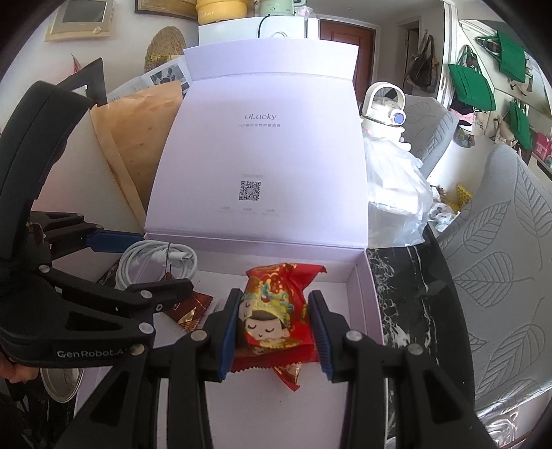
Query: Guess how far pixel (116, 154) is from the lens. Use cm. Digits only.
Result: 18
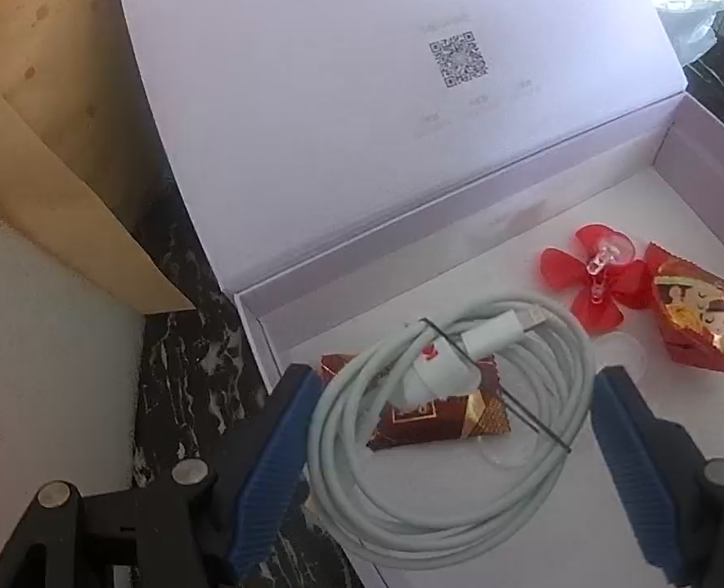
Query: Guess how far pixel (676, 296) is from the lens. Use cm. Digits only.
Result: 18
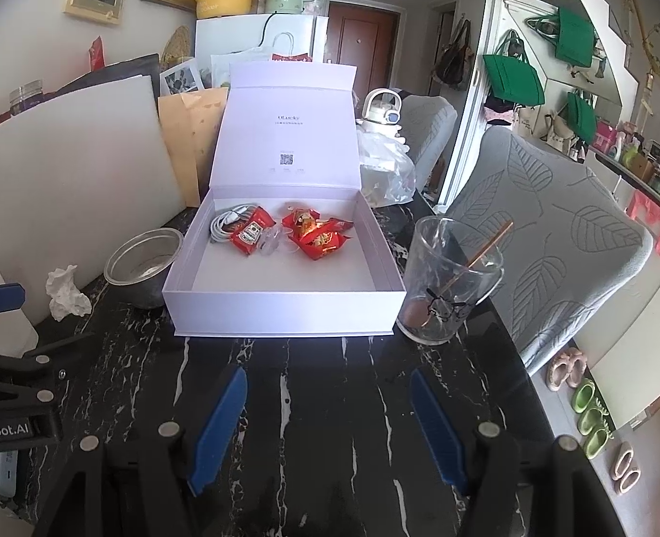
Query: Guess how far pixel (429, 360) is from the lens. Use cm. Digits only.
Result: 28
